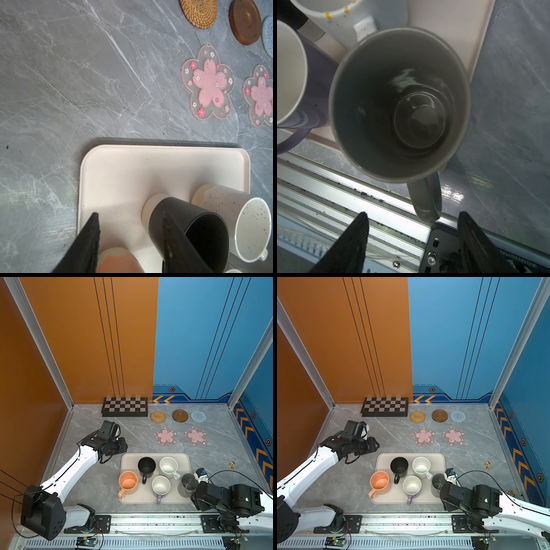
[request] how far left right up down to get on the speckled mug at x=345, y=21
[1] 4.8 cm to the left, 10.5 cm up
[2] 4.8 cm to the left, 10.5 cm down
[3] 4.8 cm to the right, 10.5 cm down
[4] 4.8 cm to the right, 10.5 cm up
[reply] 1
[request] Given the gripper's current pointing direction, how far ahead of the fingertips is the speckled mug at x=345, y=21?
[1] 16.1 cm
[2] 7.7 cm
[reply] 2
